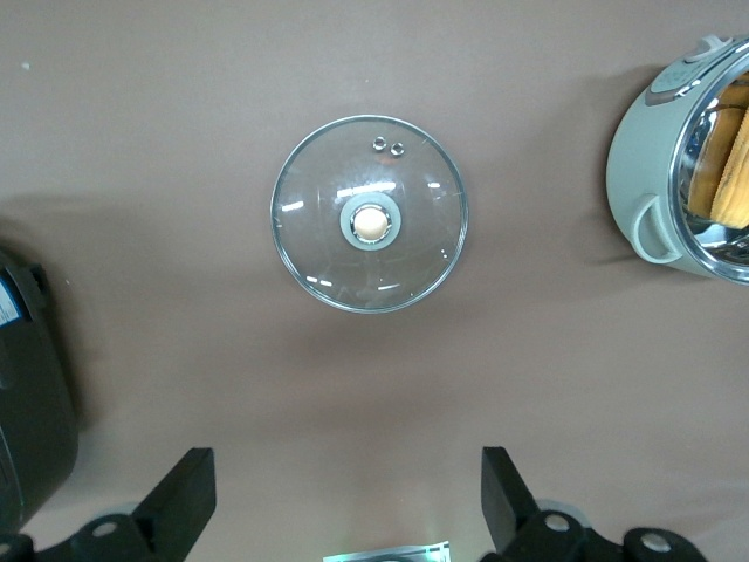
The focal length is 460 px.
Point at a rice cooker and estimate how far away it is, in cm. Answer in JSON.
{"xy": [677, 170], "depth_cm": 42.8}
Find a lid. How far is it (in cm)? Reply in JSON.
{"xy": [370, 211], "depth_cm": 50.4}
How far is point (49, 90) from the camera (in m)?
0.505
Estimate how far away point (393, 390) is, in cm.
61.9
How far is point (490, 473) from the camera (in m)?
0.140
